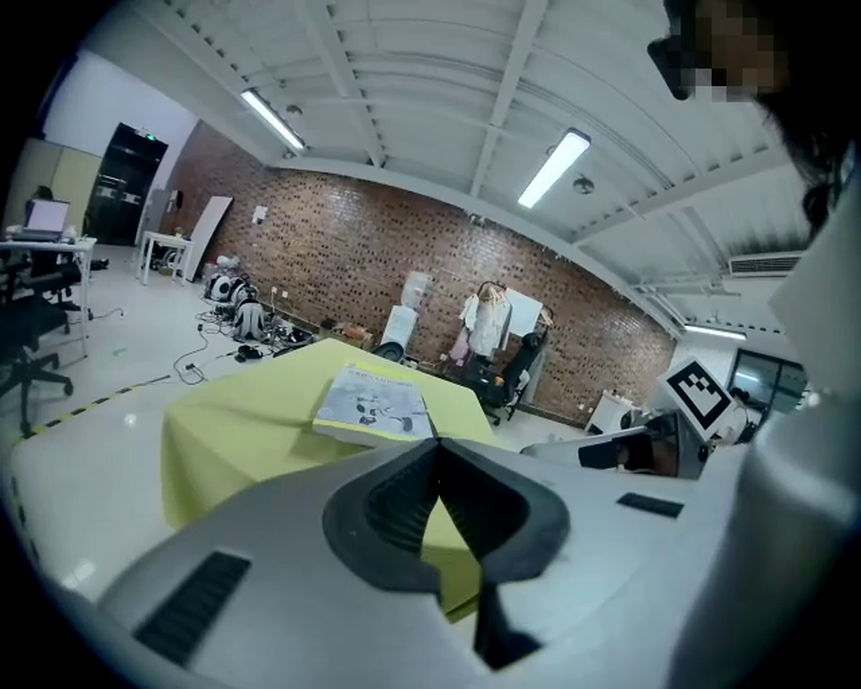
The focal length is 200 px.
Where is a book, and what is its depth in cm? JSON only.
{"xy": [374, 405], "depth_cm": 36.4}
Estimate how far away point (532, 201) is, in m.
1.89
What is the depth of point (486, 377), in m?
2.06
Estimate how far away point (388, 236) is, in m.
2.65
